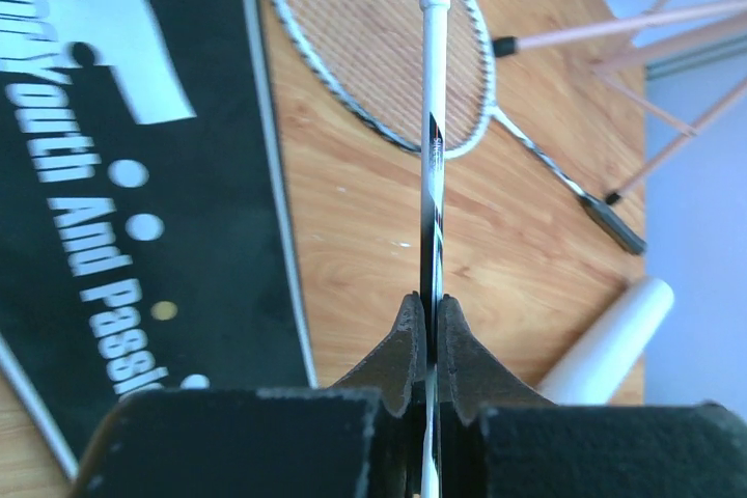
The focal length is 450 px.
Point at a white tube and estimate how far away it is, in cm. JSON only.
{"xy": [580, 383], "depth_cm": 46.6}
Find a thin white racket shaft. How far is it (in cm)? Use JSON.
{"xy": [431, 275], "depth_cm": 13.2}
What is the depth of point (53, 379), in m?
0.17
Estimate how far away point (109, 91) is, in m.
0.20
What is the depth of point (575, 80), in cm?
61.7
